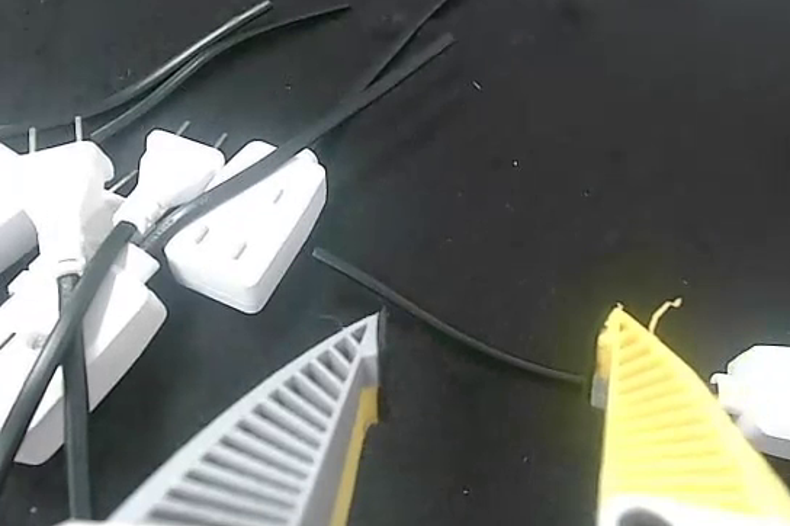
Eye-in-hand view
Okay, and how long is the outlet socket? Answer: 1.9 inches
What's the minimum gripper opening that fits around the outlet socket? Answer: 1.1 inches
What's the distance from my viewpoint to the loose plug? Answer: 7.9 inches
